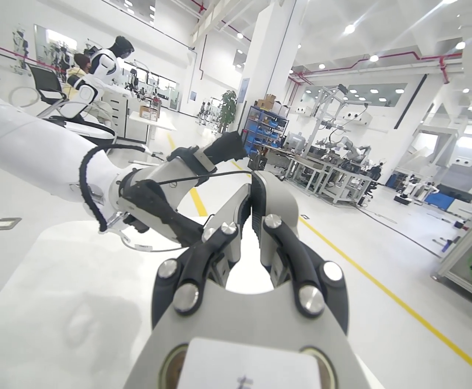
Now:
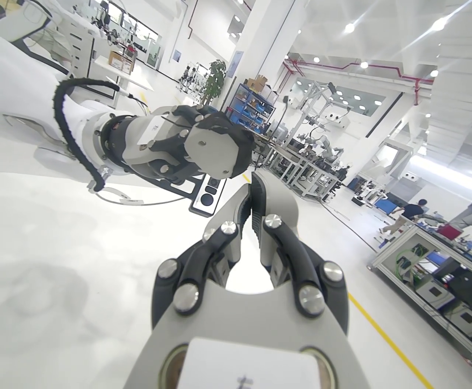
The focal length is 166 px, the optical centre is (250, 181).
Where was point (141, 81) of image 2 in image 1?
[166, 125]
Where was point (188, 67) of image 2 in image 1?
[203, 102]
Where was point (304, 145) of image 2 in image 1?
[325, 150]
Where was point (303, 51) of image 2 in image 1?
[307, 62]
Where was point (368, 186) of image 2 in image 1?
[411, 181]
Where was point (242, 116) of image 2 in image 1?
[257, 135]
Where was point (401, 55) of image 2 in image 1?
[413, 37]
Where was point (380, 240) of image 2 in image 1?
[441, 242]
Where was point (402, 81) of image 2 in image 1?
[422, 63]
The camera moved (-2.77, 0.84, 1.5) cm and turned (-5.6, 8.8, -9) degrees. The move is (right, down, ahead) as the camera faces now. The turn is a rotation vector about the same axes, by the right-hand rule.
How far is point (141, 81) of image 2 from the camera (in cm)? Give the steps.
Match in image 1: (166, 125)
Lens distortion: small
Without the rotation = (166, 125) rotated by (5.6, -8.8, 9) degrees = (139, 83)
Disparity in x = 139 - 141 = -2 px, too small to triangulate
Estimated depth: about 228.1 cm
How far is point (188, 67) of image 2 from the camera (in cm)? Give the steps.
Match in image 1: (203, 102)
Lens distortion: small
Without the rotation = (203, 102) rotated by (5.6, -8.8, 9) degrees = (187, 67)
Disparity in x = 187 - 188 = -1 px, too small to triangulate
Estimated depth: about 599.1 cm
